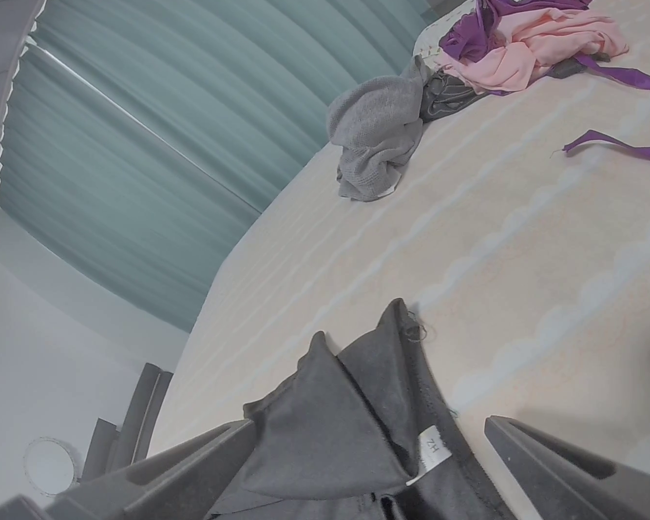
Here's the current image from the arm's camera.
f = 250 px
From where the picture was taken, the spot at (230,415) is about 31cm away.
The distance between the lens and the spot at (418,197) is 26cm.
The z-distance from the camera to the spot at (203,306) is 119cm.
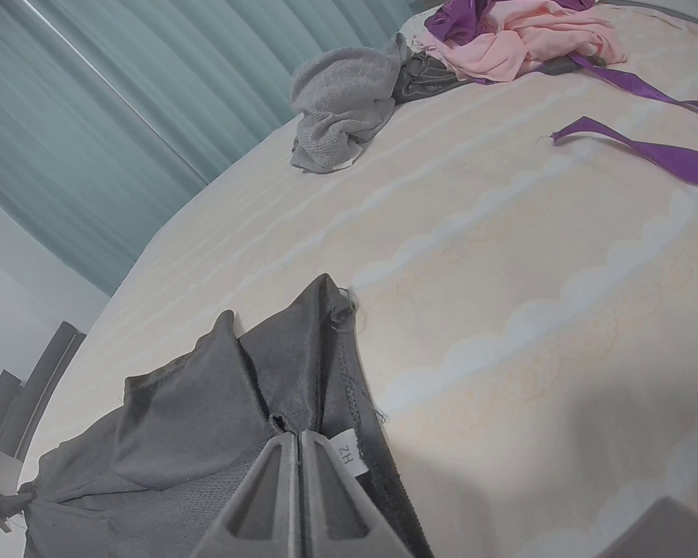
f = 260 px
From where the picture was taken, the spot at (262,327) is about 16cm away.
The distance between the lens and the spot at (97,211) is 140cm.
The z-distance from the camera to the spot at (122,166) is 127cm.
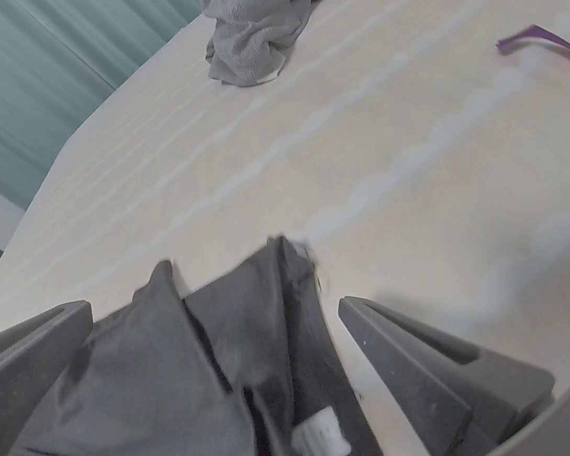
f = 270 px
From where the picture was taken, the spot at (142,250) is about 23cm away.
The distance between the lens and the spot at (370,117) is 18cm.
The z-distance from the camera to the spot at (8,148) is 130cm.
